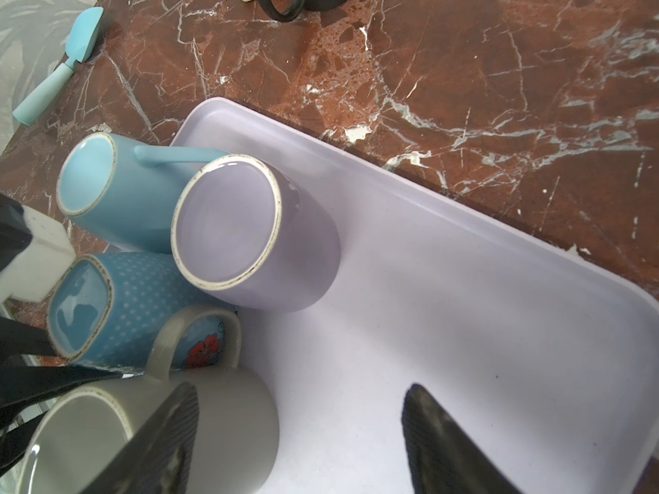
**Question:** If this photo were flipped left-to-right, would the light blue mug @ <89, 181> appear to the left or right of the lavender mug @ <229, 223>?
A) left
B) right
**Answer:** B

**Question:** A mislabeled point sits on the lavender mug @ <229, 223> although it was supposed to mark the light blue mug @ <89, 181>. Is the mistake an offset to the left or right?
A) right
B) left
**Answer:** A

